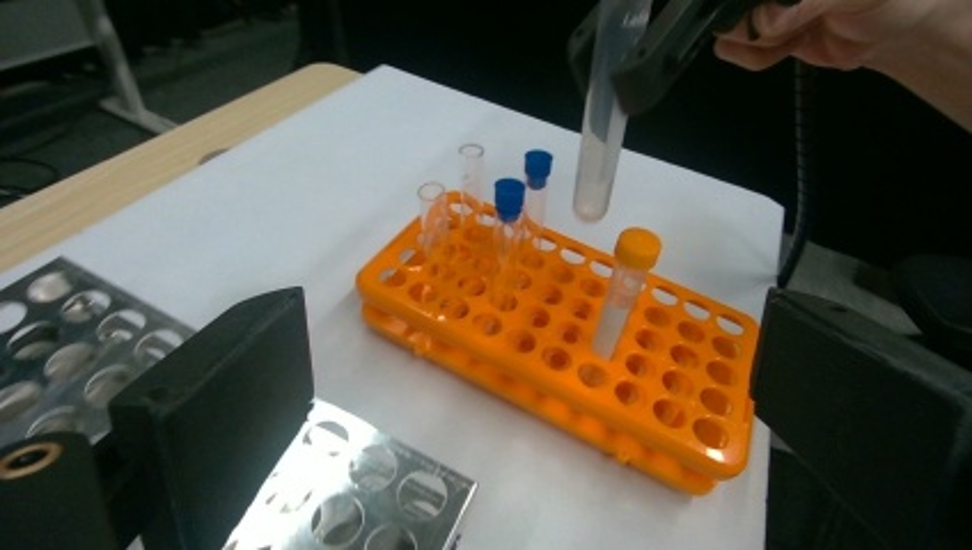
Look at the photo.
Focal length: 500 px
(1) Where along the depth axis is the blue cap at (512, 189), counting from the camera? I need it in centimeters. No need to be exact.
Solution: approx. 25 cm
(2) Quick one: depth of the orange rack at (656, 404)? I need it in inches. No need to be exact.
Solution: approx. 11 in
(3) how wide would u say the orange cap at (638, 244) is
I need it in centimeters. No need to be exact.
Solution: approx. 2 cm
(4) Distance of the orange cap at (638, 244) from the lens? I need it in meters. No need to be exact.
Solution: approx. 0.24 m
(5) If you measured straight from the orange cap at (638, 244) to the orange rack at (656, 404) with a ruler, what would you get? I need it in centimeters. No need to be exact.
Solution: approx. 10 cm
